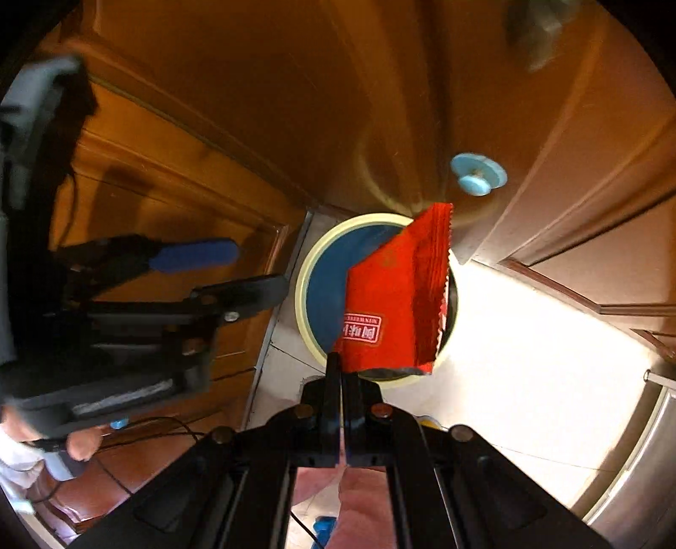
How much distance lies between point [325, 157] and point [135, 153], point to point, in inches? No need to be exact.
9in

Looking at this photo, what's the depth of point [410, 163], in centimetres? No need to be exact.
19cm

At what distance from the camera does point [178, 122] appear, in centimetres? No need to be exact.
23cm

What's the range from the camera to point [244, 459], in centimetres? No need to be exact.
6cm

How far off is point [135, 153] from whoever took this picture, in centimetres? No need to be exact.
21cm

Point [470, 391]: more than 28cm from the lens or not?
Yes

